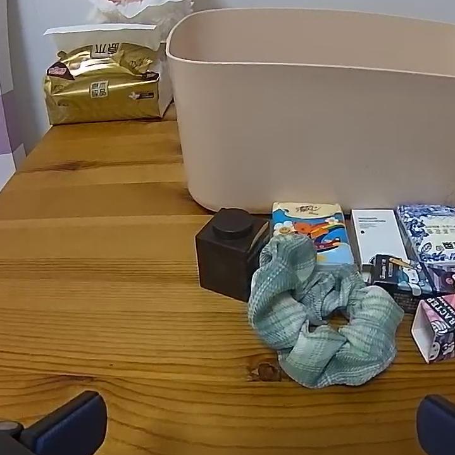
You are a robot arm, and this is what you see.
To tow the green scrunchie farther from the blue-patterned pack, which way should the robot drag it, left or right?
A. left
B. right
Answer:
A
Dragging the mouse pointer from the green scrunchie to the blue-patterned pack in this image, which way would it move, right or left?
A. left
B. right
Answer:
B
